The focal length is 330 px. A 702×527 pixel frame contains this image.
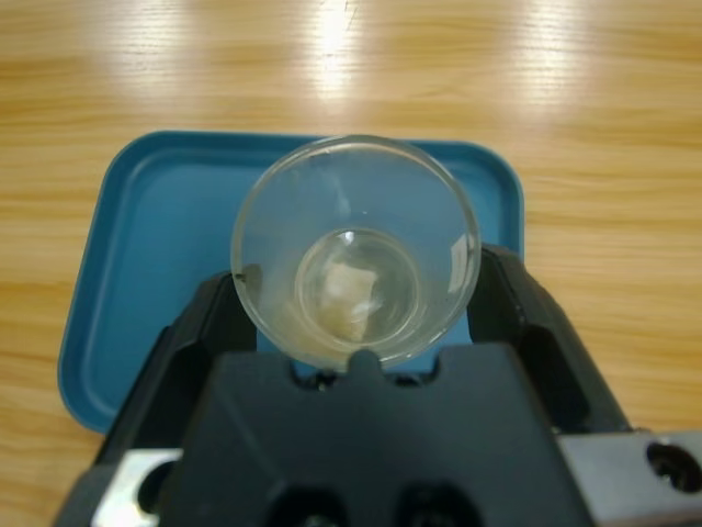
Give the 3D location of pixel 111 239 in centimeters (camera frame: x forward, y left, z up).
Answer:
(20.0, 15.3, 2.8)

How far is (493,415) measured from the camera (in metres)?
0.048

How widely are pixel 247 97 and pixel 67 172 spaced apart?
0.136 meters

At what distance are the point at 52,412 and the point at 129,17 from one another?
28.6 centimetres

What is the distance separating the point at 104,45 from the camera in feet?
0.784

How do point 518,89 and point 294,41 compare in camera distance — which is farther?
point 294,41

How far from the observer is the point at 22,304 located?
20.5 cm

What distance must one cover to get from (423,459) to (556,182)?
19.4 cm

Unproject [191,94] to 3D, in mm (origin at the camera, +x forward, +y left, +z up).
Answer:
(222, 114, 130)

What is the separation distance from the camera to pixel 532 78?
0.199 metres

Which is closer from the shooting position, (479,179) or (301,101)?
(479,179)

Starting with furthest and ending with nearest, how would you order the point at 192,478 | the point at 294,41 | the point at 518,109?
the point at 294,41, the point at 518,109, the point at 192,478

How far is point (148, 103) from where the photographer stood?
0.735 feet

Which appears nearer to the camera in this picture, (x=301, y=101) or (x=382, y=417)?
(x=382, y=417)

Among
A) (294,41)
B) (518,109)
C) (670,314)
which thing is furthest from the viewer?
(294,41)

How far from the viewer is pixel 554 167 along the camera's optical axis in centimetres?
18.7

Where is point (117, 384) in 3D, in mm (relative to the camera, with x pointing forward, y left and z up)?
(185, 138, -57)

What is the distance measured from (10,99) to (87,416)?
10.17 inches

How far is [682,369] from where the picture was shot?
0.161 meters

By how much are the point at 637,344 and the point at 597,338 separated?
0.066 feet

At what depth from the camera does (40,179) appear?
0.223 metres

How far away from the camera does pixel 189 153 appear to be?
20.8 centimetres

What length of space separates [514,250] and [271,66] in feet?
0.649
